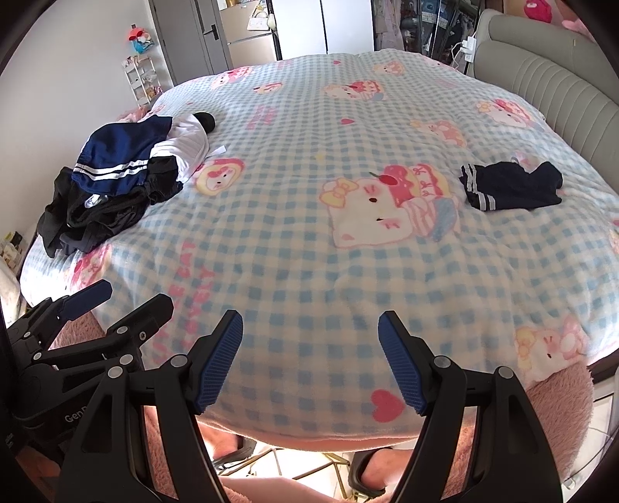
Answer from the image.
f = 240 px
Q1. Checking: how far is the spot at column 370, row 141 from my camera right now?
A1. 17.4 inches

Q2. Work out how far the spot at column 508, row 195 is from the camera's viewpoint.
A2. 11.2 inches

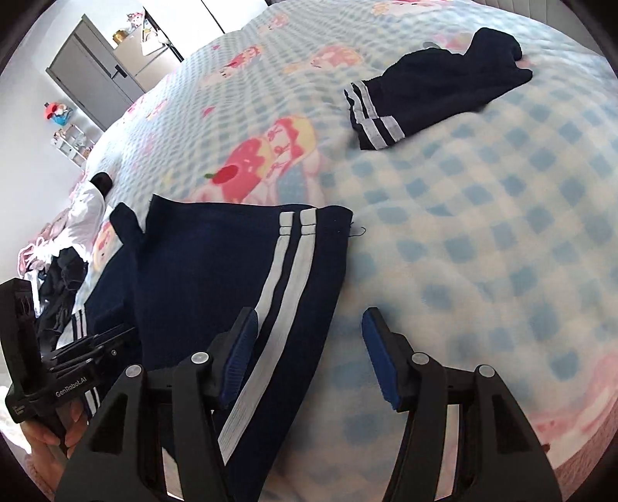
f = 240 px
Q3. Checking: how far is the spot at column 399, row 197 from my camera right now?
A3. 5.7 inches

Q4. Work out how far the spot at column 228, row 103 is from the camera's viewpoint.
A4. 13.9 inches

